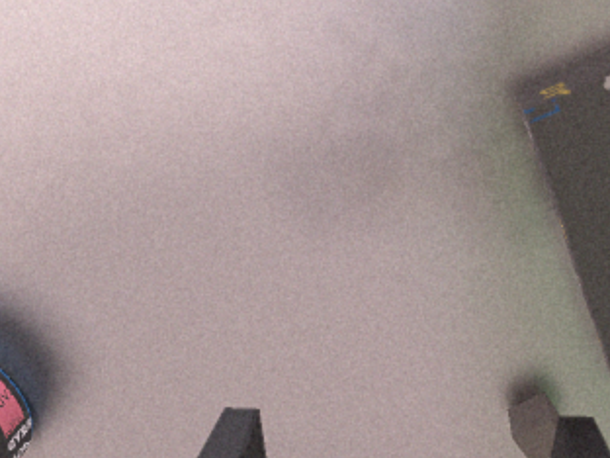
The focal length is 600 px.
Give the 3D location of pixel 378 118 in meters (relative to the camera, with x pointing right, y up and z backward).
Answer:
(0.025, 0.037, -0.206)

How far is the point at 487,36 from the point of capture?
18.9 cm

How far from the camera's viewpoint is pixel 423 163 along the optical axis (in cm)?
20.9

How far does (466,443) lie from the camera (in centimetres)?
25.8

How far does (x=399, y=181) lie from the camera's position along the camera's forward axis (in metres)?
0.214

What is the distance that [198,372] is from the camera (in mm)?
266

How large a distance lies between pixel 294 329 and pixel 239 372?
34 mm

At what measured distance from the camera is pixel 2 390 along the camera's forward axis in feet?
0.901

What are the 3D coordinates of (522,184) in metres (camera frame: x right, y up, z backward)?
(0.077, 0.016, -0.205)

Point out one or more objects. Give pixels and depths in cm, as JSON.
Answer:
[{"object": "block", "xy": [534, 427], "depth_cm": 22.6}]

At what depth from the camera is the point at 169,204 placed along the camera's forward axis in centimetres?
23.5

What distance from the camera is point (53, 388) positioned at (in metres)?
0.284
